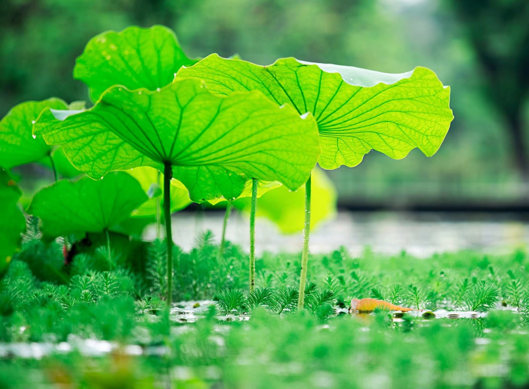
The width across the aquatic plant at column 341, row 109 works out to 40.5 cm.
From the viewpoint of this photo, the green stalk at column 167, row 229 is 108.0 cm away.
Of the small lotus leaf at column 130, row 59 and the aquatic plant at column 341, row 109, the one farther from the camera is the small lotus leaf.
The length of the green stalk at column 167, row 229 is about 20.3 cm.
